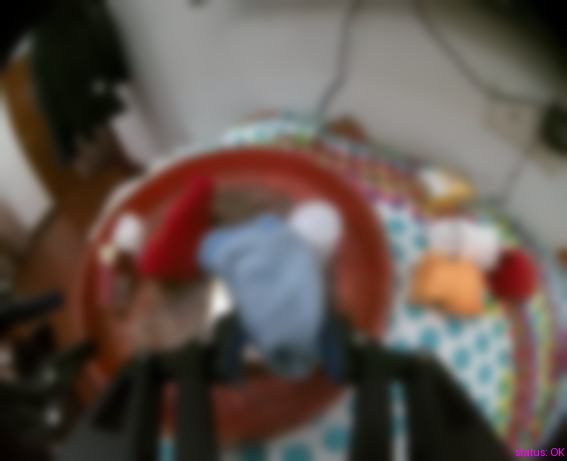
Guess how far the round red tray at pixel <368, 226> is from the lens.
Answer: approximately 19.0 cm
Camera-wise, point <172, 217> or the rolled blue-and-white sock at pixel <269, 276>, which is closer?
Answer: the rolled blue-and-white sock at pixel <269, 276>
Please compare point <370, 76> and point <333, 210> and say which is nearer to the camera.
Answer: point <333, 210>
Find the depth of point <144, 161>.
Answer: approximately 123.9 cm
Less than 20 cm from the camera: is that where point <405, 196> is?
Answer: no
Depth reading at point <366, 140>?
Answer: approximately 33.9 cm
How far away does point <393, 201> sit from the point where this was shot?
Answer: approximately 24.3 cm
